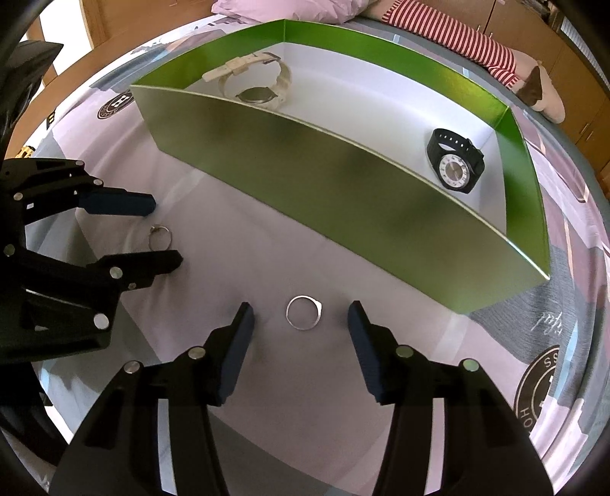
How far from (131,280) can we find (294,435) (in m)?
0.113

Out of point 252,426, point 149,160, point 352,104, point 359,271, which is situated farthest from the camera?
point 352,104

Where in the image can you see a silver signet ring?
[304,312]

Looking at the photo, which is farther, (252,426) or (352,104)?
(352,104)

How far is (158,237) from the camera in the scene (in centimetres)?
13.4

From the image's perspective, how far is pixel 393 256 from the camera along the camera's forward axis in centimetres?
11.5

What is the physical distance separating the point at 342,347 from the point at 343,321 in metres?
0.014

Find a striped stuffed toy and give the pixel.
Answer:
(496, 53)

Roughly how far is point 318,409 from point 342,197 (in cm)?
10.5

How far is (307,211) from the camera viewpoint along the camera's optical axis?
12.6 centimetres

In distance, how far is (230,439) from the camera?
89mm

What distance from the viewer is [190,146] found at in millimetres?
135

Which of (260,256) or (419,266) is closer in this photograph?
(419,266)

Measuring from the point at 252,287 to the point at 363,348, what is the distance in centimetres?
6.7

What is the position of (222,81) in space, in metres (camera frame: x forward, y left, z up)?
(0.141, 0.061, 0.129)

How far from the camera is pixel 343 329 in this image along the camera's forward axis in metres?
0.118

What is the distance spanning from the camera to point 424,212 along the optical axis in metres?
0.080

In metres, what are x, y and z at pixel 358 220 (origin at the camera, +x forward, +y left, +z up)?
(0.108, -0.027, 0.013)

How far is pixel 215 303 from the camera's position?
0.393 ft
